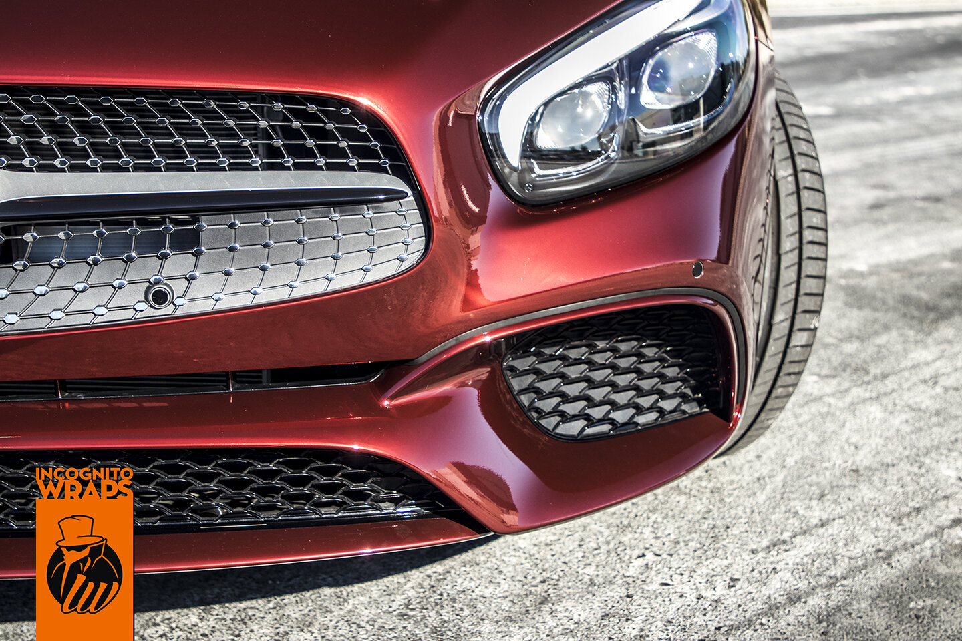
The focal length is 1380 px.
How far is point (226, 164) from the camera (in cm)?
191.9
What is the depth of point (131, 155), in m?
1.91
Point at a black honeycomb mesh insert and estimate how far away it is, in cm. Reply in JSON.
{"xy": [616, 371], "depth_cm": 215.6}
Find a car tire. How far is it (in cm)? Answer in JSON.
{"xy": [786, 268], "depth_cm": 237.1}
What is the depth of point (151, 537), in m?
2.03
